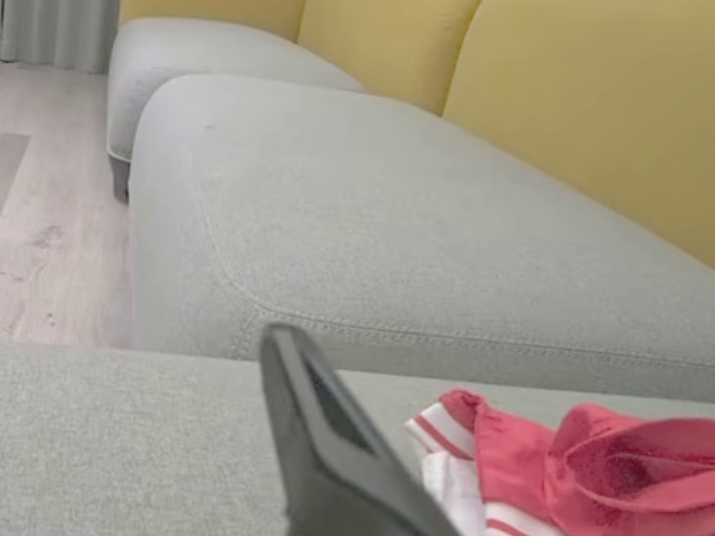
Pixel (405, 147) has a depth from the camera of 110.5 cm.
The estimated depth of pixel (399, 33) from the camera is 193.4 cm.
Of pixel (560, 527) and pixel (654, 270), the one sitting further away is pixel (654, 270).
From where the picture was taken, pixel (352, 46) is about 221.5 cm away.
The distance of pixel (399, 33) from pixel (370, 314) is about 142.5 cm.
